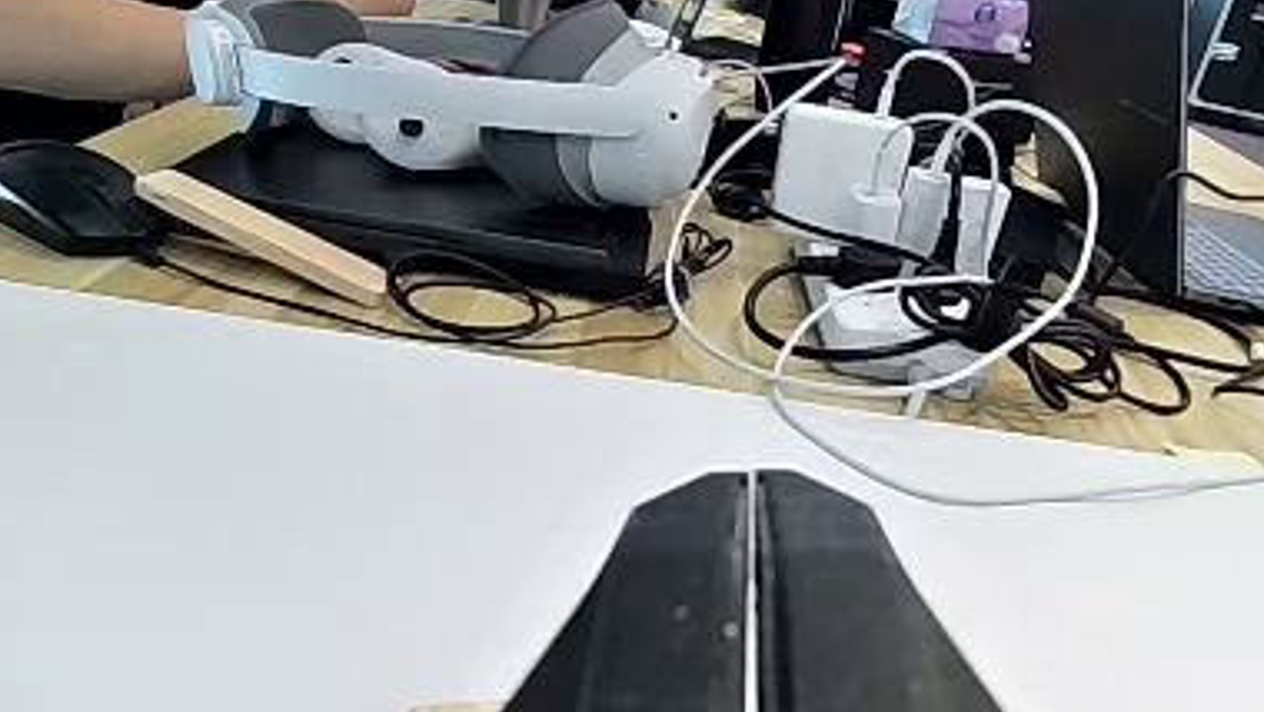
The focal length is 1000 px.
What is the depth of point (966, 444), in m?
0.47
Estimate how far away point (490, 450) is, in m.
0.38
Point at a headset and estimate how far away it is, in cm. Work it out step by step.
Position in the image: (580, 114)
Endpoints: (196, 94), (715, 106)
Size in pixels = √((715 − 196)² + (106 − 94)²) = 519 px
Physical size ≈ 28.0 cm
Distance from the camera = focal length × physical size ÷ size in pixels = 1000 × 28.0 ÷ 519 = 53.9 cm
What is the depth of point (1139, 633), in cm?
36.7
